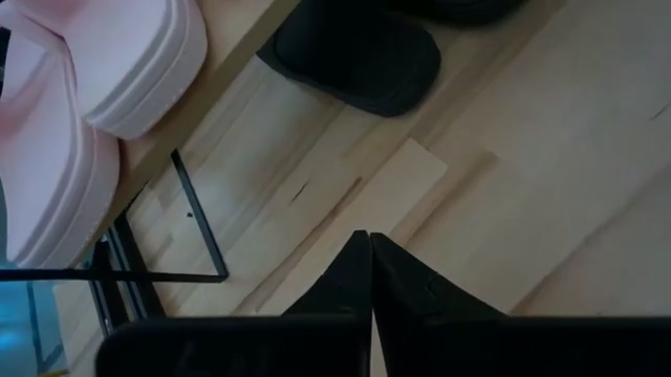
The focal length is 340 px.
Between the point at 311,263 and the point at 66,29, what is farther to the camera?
the point at 311,263

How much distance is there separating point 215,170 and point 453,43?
0.274 m

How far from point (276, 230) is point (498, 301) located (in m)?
0.193

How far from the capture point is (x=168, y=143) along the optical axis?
0.191m

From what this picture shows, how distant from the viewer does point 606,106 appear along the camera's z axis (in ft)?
0.692

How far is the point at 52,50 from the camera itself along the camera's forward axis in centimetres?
21.4

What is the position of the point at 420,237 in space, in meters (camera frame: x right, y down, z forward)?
(0.061, 0.034, 0.250)

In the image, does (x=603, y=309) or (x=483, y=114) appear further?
(x=483, y=114)

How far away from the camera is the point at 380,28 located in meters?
0.279

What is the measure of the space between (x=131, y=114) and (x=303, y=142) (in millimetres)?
179

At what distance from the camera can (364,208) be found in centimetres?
27.9

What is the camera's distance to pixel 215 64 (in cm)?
17.7

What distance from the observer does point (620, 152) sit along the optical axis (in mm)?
202

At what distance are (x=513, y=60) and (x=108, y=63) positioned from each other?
0.841 ft

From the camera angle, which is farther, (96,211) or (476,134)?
(476,134)

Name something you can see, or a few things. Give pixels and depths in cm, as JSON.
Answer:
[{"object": "black slide", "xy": [356, 52], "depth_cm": 29.2}]

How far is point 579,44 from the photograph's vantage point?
22.7 centimetres

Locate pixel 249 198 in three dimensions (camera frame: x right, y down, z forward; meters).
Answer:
(-0.090, 0.007, 0.346)
